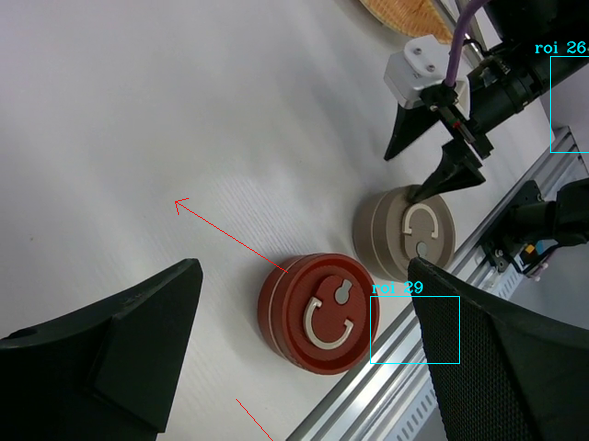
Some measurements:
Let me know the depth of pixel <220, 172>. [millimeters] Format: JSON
{"value_mm": 367}

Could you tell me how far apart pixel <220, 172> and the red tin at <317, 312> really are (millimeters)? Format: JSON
{"value_mm": 170}

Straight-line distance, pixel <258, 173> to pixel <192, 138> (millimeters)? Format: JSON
{"value_mm": 76}

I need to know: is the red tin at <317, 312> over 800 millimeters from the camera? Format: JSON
{"value": false}

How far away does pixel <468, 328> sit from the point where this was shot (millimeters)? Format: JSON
{"value_mm": 93}

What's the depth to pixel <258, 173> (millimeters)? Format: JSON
{"value_mm": 388}

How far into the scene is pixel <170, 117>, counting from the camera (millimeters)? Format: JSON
{"value_mm": 347}

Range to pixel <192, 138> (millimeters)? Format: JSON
{"value_mm": 356}

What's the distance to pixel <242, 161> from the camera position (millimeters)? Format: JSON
{"value_mm": 380}

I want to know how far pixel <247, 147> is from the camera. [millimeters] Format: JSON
{"value_mm": 384}

